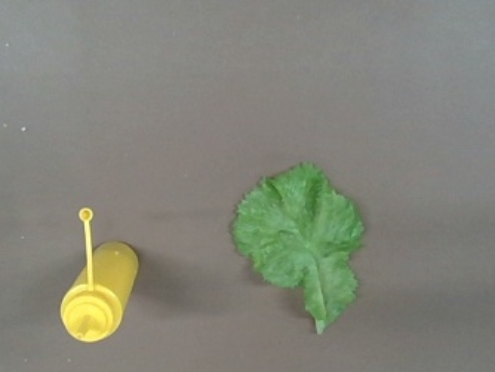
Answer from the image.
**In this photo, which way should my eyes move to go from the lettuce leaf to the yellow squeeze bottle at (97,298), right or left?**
Left

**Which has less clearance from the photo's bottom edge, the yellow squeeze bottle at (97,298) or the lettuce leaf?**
The yellow squeeze bottle

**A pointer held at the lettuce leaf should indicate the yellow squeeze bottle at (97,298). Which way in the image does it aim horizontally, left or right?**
Left

